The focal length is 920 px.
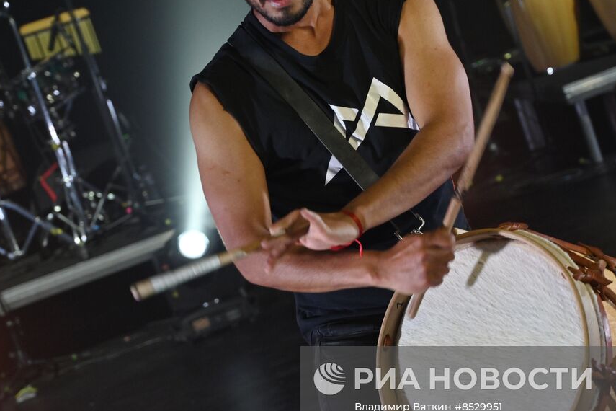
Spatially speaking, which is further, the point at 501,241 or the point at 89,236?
the point at 89,236

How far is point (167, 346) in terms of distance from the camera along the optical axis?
571 cm

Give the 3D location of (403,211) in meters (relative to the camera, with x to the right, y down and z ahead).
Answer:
(0.20, 0.01, 1.93)

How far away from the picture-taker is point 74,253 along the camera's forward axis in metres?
6.52

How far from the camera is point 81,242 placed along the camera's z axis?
21.5 feet

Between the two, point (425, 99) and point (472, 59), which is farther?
point (472, 59)

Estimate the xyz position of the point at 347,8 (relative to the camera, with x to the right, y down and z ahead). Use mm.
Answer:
(94, -466, 2156)

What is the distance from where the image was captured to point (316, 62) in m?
2.09

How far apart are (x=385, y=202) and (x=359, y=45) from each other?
17.2 inches

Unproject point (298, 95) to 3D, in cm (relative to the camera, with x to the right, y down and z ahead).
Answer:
(-2, -24, 204)

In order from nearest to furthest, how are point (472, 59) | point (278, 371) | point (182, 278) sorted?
point (182, 278) → point (278, 371) → point (472, 59)

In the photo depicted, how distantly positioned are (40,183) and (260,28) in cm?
605

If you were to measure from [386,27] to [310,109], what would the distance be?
29 centimetres

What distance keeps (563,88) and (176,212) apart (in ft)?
9.12

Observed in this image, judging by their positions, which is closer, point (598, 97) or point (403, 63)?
point (403, 63)

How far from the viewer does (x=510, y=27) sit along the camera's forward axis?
6779 mm

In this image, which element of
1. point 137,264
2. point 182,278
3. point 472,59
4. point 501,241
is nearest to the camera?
point 182,278

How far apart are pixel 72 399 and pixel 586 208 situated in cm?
309

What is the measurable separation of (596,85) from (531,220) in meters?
1.24

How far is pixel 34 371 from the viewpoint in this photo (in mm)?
5934

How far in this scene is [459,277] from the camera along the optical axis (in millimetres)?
1928

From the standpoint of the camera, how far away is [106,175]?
812 cm

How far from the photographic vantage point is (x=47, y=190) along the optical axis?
7.71 meters
